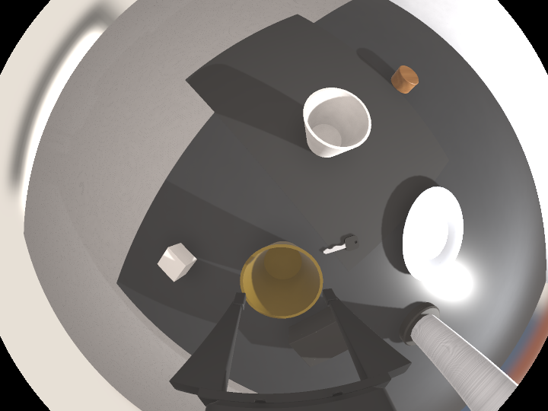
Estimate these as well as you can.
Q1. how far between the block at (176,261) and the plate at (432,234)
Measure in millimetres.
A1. 395 mm

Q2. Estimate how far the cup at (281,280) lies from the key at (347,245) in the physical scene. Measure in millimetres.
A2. 102 mm

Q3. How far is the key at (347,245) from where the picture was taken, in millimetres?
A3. 244 mm

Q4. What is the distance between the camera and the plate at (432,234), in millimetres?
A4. 232 mm

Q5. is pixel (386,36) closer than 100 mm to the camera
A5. no

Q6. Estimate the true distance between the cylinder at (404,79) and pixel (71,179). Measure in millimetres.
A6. 2739 mm

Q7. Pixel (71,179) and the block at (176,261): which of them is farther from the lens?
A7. pixel (71,179)

